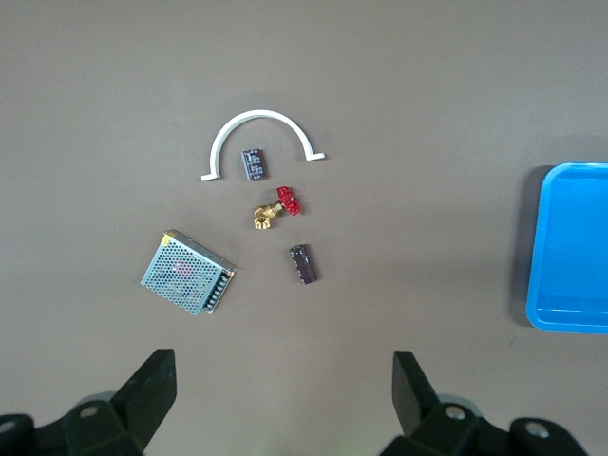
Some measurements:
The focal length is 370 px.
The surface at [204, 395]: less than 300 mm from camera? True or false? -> false
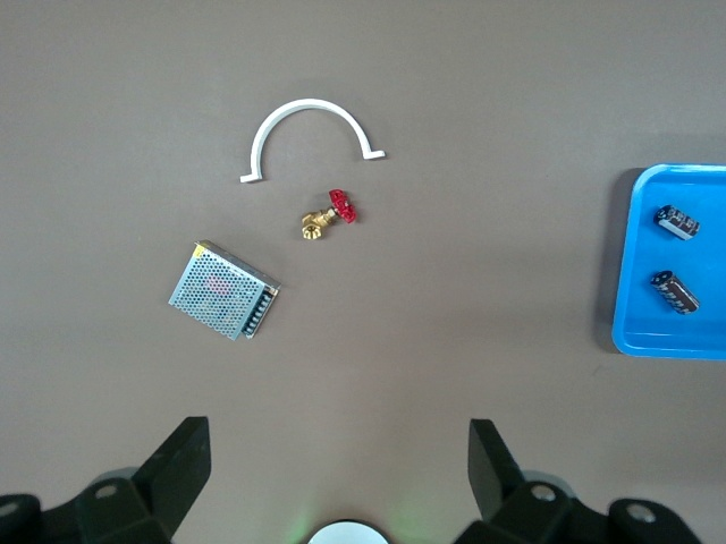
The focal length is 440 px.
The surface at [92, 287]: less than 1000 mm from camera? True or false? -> true
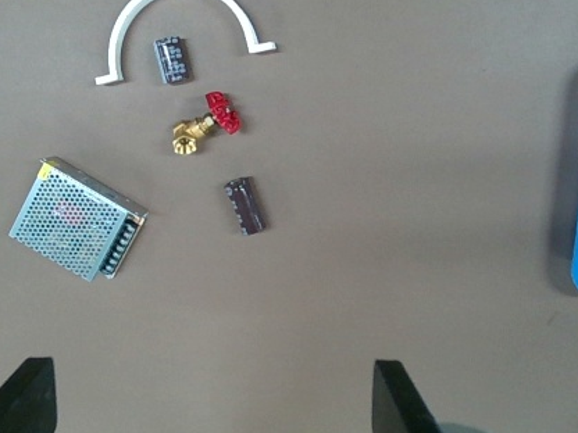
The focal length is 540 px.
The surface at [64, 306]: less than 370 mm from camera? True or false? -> false
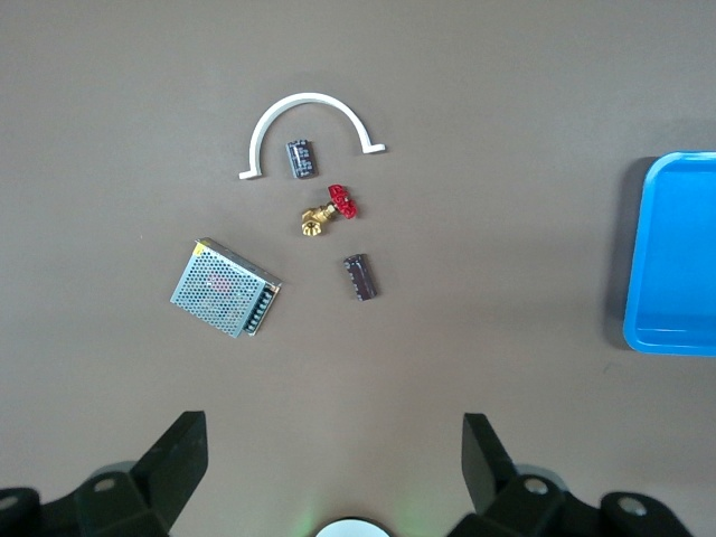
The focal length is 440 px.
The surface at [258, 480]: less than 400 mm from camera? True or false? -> false
